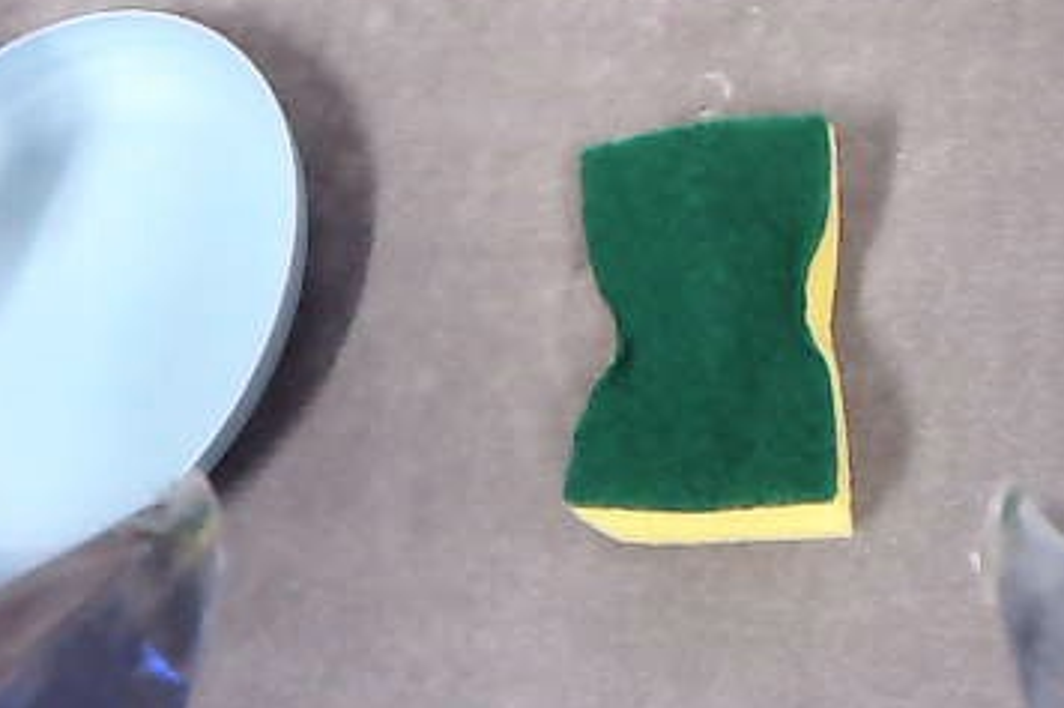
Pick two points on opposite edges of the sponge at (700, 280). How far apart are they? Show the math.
True size ≈ 10.3 cm
Edges: (696, 125), (709, 540)
Size in pixels = √((709 - 696)² + (540 - 125)²) = 415 px
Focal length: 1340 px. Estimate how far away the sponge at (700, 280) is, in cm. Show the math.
Depth = focal length × true size / size in pixels = 1340 × 10.3 / 415 = 33.3 cm
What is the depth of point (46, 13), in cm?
51.7
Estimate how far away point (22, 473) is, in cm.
42.8
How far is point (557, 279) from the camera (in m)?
0.384
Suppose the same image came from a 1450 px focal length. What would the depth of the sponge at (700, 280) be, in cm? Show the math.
Depth = focal length × true size / size in pixels = 1450 × 10.3 / 415 = 36.0 cm
